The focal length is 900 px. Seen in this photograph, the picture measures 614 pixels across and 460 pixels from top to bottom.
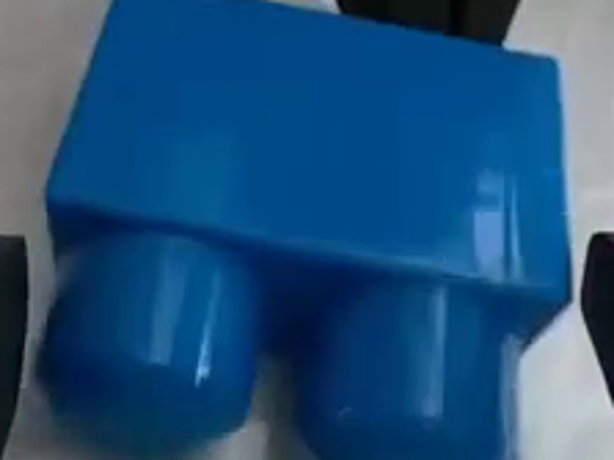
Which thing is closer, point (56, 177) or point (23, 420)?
point (56, 177)

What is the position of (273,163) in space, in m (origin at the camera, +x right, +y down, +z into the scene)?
(-0.004, -0.008, 0.103)

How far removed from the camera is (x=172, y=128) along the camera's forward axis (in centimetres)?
10.3

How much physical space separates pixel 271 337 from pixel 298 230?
0.021m

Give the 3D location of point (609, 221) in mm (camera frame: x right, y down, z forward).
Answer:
(50, -2, 154)

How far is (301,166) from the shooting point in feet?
0.340

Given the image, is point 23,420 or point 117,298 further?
point 23,420

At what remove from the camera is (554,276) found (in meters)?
0.103

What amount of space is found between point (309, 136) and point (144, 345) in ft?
0.102

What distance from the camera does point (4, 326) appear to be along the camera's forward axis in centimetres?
9.5

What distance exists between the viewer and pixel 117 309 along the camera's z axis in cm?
9.5

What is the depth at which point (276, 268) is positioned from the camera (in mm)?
101

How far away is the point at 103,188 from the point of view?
97 millimetres

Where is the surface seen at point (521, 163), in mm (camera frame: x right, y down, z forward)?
(25, -8, 109)

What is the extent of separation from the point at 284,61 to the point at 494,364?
43mm

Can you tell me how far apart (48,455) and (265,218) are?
47mm

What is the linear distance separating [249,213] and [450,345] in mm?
26

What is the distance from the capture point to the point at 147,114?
0.338ft

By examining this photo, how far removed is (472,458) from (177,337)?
0.034 metres

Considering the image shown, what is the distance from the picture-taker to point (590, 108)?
16.6 cm
